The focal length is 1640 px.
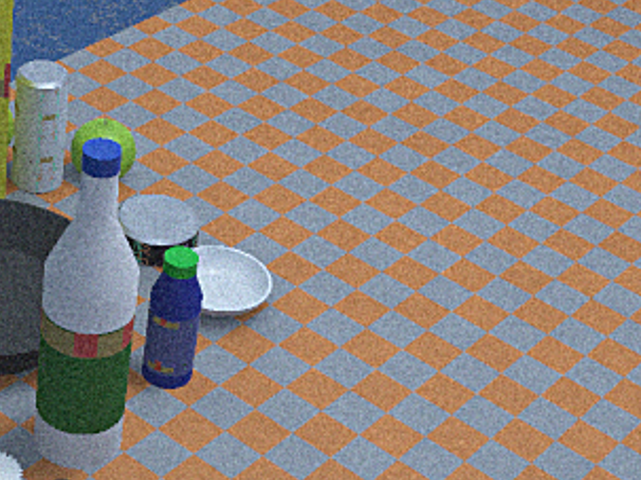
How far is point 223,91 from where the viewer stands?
1907 millimetres

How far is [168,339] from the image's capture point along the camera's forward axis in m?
1.441

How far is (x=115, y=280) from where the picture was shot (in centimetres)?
127.2

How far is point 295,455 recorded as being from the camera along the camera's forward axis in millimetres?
1432

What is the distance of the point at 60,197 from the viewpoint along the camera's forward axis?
66.50 inches

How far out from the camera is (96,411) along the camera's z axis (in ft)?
4.399

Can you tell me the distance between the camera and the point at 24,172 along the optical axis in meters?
1.670
